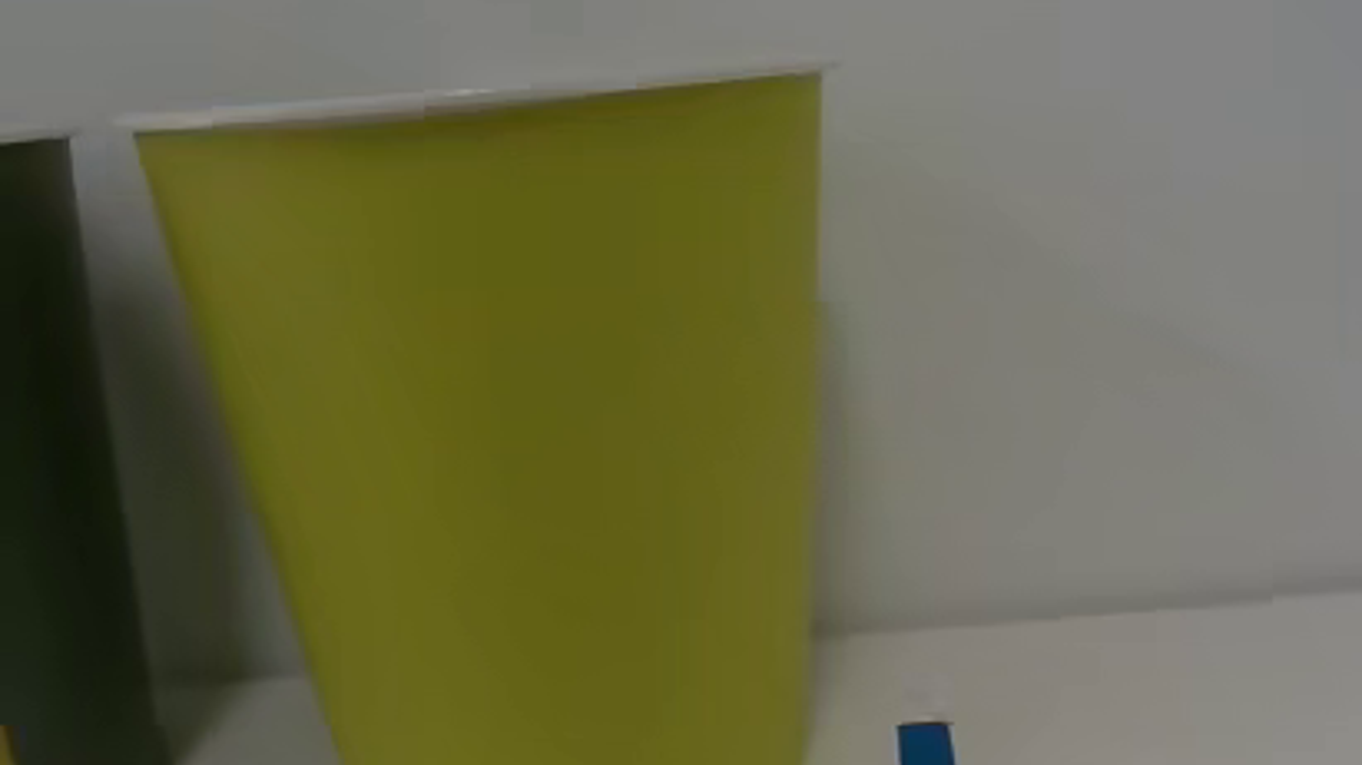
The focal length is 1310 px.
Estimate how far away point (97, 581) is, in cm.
42.3
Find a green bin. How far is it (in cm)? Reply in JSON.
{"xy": [528, 478], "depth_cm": 34.2}
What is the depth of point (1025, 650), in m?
0.520
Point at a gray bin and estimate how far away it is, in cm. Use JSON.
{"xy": [51, 514], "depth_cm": 39.5}
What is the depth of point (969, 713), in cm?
47.8
